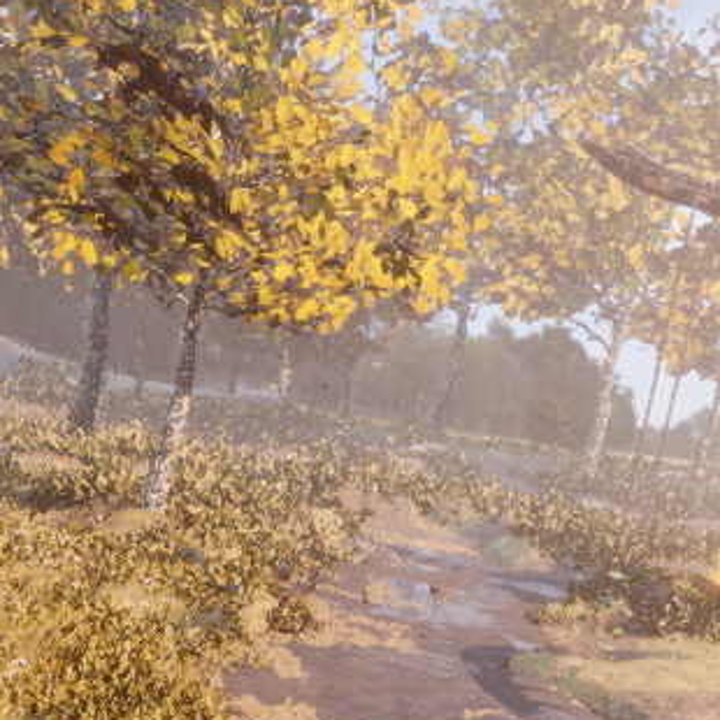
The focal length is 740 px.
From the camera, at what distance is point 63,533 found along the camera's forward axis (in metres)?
17.9

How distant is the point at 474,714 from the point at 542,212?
47.5 metres

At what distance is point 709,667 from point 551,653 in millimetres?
3756

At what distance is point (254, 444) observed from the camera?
58883mm

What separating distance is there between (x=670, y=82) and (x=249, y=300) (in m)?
44.5

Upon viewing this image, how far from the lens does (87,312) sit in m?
61.3

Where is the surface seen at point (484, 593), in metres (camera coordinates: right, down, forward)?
(4.23, 8.17, 25.19)

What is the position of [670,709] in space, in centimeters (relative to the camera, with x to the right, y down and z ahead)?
(610, 698, 1443)

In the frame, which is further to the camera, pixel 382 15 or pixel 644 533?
pixel 644 533

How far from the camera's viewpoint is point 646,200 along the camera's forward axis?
66.3 metres

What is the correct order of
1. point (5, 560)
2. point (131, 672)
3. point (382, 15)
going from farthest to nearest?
point (382, 15)
point (5, 560)
point (131, 672)

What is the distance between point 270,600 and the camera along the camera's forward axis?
17205mm

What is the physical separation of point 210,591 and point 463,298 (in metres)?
54.4

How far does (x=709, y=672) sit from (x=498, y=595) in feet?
27.2

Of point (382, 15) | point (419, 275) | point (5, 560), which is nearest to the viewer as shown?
point (5, 560)

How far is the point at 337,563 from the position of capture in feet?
84.1

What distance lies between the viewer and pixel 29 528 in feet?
58.1

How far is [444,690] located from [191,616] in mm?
5395

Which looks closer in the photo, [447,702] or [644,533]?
[447,702]

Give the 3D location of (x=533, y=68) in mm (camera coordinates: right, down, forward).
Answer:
(12368, -20785, 62031)

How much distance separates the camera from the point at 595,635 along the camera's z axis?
68.7ft

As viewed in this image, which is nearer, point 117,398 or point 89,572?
point 89,572

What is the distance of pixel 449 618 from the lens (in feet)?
67.0
